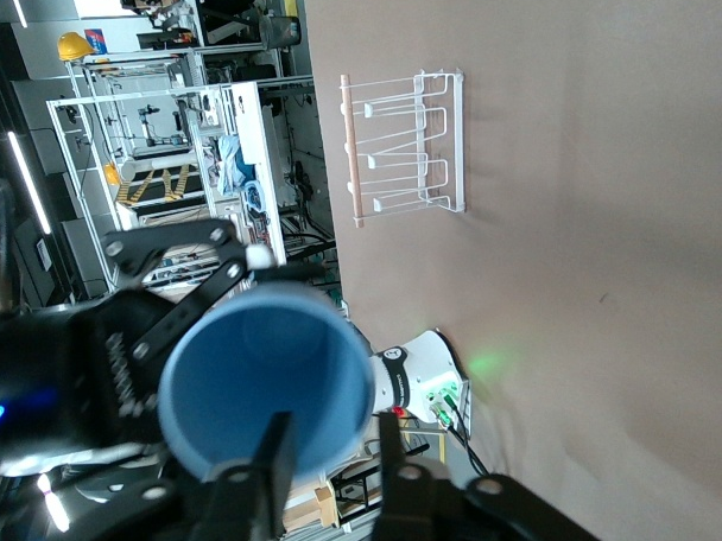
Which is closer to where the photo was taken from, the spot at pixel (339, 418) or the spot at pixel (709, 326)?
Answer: The spot at pixel (339, 418).
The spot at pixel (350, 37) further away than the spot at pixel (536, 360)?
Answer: Yep.
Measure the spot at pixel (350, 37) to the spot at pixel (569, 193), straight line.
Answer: 720 mm.
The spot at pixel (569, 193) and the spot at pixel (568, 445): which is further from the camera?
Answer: The spot at pixel (568, 445).
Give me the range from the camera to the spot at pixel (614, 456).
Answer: 604 mm.
